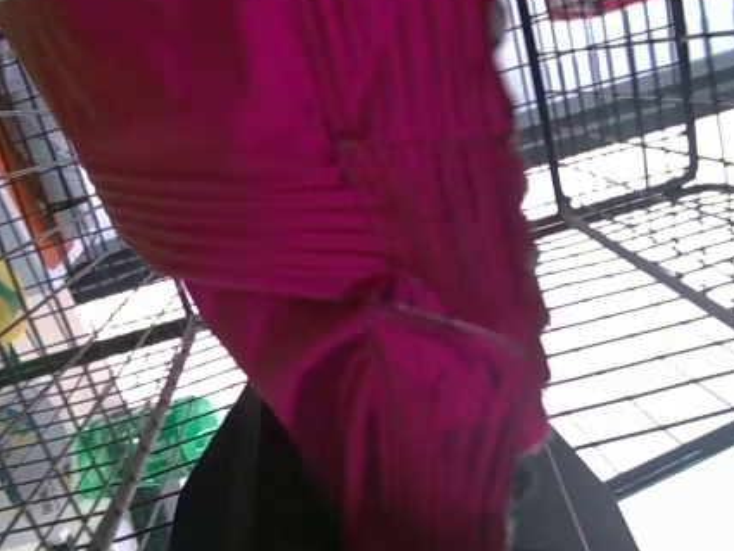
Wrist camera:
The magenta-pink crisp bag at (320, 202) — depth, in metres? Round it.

0.06 metres

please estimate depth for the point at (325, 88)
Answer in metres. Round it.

0.06 metres

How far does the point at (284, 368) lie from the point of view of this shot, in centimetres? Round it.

7 centimetres

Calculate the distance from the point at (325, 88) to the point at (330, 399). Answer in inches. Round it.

1 inch

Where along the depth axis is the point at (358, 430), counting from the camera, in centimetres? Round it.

6 centimetres

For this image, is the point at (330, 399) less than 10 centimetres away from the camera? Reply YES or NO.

YES

